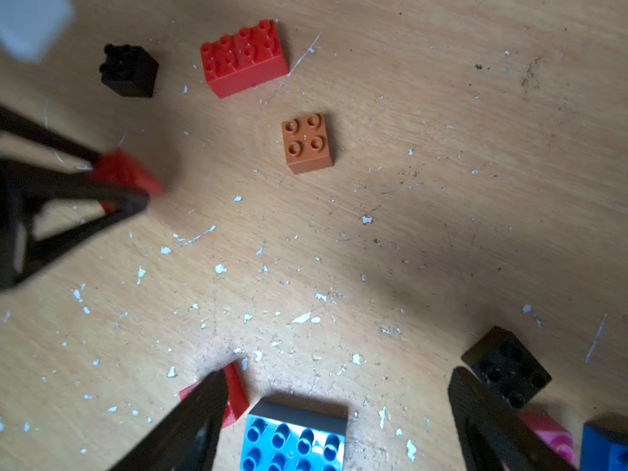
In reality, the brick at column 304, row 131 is 3.1 cm wide.
